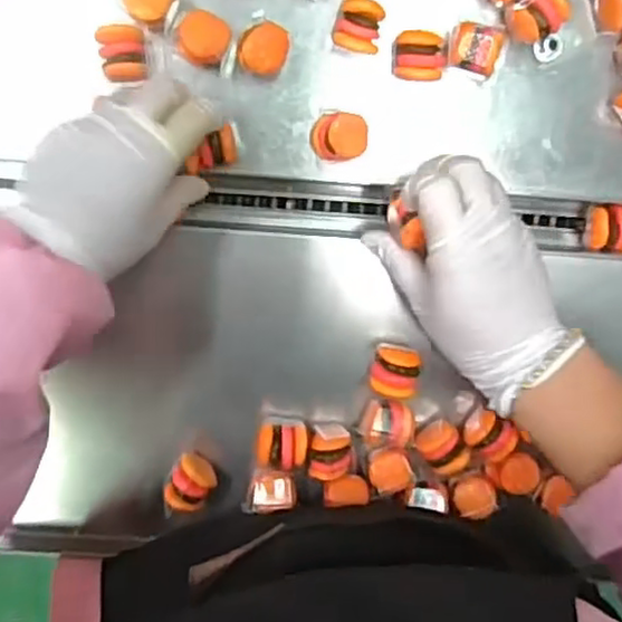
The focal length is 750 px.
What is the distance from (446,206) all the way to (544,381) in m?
0.107

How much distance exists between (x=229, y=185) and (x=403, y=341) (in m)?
0.158

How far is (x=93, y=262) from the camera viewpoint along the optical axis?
388 mm

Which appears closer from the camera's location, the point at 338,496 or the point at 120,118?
the point at 120,118

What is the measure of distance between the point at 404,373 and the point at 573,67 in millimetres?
226

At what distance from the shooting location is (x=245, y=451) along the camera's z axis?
52.9 cm

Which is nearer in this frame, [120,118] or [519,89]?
[120,118]

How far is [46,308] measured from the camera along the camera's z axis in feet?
1.133

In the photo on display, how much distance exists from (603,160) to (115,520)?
416 mm

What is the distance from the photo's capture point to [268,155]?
1.598 feet

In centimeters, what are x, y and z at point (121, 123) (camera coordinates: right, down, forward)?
(-10.0, -9.9, 39.0)

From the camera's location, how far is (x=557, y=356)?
0.403 meters

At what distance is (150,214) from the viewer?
15.79 inches

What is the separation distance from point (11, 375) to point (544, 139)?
14.21 inches

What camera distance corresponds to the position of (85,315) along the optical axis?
0.374 m

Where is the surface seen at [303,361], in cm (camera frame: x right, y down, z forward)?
(-0.6, 3.3, 51.7)

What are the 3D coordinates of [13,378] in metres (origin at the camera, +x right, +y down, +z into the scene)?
(-0.133, 0.029, 0.339)

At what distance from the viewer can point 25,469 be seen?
39.2 cm

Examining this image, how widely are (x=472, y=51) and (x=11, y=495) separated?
1.187ft

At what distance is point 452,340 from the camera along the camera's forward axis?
0.421 meters
